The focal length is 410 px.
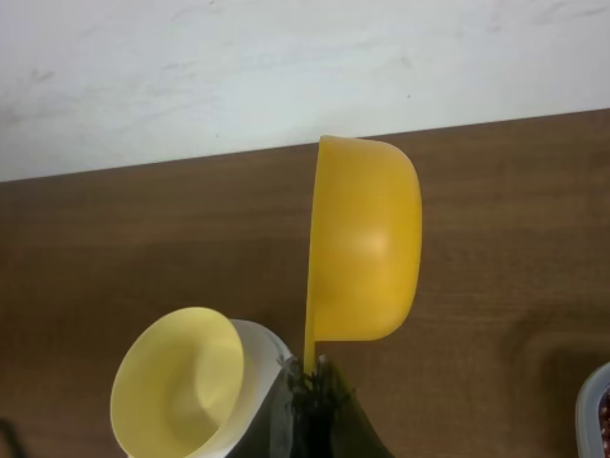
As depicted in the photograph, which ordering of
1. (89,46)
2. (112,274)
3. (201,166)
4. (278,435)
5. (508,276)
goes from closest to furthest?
(278,435), (508,276), (89,46), (112,274), (201,166)

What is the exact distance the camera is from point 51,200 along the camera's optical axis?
0.697 m

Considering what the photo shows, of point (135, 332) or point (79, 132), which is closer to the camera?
point (135, 332)

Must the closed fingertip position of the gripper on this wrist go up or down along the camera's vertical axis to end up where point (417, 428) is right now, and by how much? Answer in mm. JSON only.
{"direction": "down", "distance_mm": 123}

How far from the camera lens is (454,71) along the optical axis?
1.407ft

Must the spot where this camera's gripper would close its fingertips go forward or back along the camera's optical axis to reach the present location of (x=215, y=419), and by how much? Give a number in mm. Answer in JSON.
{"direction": "forward", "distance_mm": 245}

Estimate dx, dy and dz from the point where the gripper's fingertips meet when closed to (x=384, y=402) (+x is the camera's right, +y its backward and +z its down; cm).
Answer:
(6.4, -24.8, 11.0)

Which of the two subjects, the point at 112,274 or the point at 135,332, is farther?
the point at 112,274

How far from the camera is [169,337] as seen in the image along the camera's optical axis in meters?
0.367

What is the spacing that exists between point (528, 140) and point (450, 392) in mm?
284

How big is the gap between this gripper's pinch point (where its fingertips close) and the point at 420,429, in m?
0.273

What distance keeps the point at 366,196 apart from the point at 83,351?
49.6cm

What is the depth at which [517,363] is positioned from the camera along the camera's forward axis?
324 millimetres

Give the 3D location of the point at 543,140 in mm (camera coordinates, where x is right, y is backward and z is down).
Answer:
(257, -434, -95)

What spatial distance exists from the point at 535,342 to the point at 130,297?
1.446ft

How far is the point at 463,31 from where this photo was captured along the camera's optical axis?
0.392 m

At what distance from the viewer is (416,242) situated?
104 millimetres

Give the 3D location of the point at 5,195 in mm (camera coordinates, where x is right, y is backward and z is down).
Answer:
(-544, -760, -61)

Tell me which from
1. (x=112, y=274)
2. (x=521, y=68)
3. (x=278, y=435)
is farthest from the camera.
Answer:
(x=112, y=274)

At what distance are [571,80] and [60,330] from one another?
650 millimetres

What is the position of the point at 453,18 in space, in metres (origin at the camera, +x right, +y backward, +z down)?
(0.141, -0.384, -0.200)

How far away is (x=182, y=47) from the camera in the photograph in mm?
470

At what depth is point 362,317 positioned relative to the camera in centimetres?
10.1

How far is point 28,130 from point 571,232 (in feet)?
2.450

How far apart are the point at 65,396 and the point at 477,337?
0.435 meters

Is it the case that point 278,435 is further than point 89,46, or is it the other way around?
point 89,46

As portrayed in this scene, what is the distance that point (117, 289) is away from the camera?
525 mm
